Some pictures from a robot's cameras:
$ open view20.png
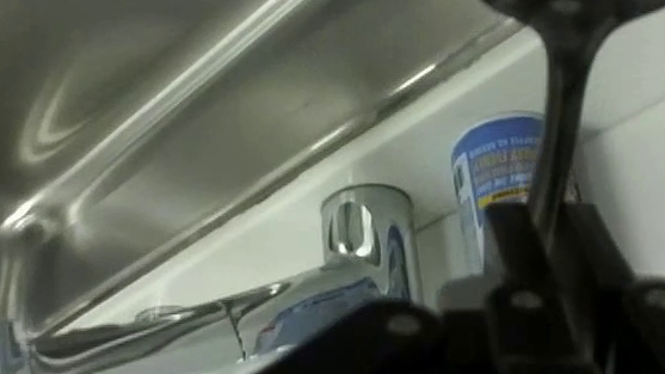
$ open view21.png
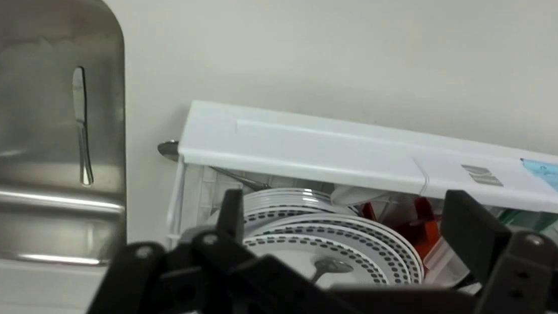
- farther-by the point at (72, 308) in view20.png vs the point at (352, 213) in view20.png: 0.172 m
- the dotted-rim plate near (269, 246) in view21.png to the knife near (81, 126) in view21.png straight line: 0.360 m
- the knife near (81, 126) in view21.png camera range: 0.563 m
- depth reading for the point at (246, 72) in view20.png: 0.586 m
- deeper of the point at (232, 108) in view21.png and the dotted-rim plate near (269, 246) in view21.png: the dotted-rim plate near (269, 246) in view21.png
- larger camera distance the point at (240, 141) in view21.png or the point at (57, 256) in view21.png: the point at (57, 256) in view21.png
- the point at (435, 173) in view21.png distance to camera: 0.319 m
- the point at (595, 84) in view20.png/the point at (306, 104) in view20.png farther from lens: the point at (306, 104) in view20.png
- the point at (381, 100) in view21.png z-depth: 0.393 m
